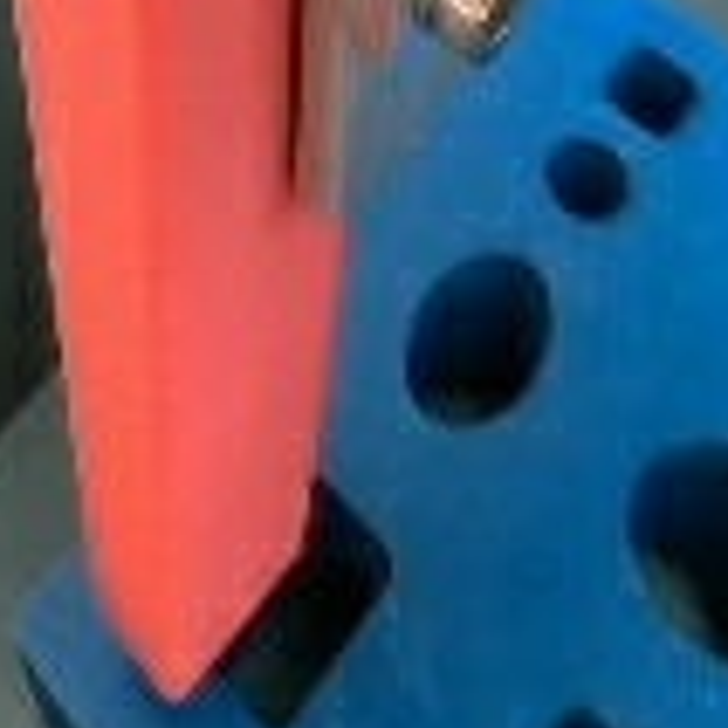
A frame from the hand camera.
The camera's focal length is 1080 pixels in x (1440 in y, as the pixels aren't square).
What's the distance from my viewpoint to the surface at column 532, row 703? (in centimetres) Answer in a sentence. The camera is separated from the surface at column 532, row 703 by 24.2 centimetres.
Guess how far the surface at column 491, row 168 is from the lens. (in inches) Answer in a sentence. The camera is separated from the surface at column 491, row 168 by 11.8 inches.
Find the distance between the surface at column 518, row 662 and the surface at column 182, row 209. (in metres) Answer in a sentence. Taking depth into account, the surface at column 518, row 662 and the surface at column 182, row 209 are 0.145 metres apart.
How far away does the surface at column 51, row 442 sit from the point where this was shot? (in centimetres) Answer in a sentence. The camera is separated from the surface at column 51, row 442 by 30.9 centimetres.
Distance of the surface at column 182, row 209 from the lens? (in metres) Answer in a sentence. In camera coordinates, the surface at column 182, row 209 has a depth of 0.125 metres.
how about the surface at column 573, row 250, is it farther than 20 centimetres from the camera yes
